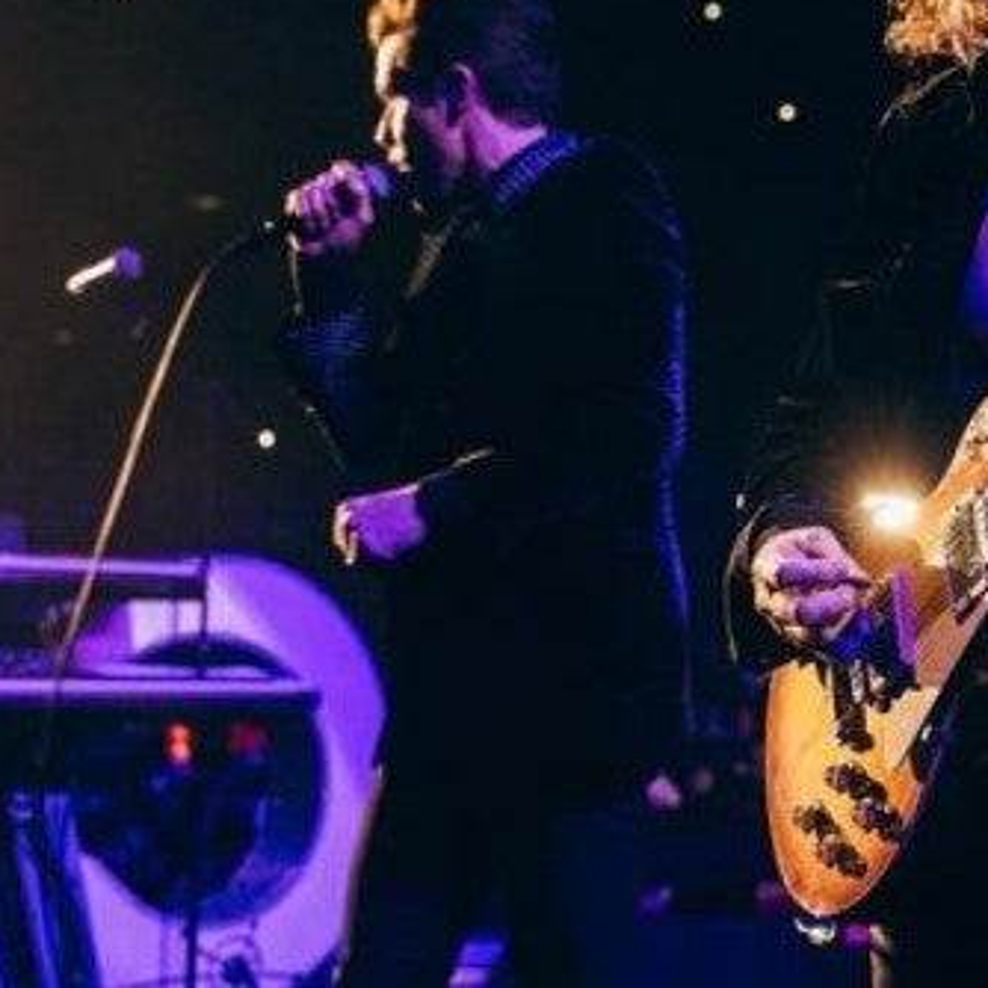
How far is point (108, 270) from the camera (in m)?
4.773
